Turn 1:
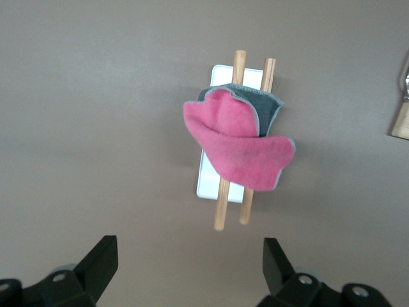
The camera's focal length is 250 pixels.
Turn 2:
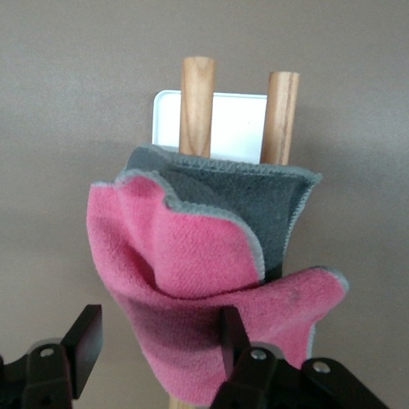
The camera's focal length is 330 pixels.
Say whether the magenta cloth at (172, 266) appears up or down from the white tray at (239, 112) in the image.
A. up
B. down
B.
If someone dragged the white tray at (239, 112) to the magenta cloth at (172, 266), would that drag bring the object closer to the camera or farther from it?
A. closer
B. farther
A.
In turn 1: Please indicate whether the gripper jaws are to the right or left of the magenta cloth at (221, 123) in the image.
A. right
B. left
B.
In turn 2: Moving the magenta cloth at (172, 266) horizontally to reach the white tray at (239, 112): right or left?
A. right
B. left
A.
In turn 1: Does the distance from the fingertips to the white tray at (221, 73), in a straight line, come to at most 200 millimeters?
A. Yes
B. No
B.
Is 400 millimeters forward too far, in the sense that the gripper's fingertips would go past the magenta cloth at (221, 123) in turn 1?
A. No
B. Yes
B.
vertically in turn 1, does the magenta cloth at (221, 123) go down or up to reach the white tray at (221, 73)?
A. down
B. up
B.
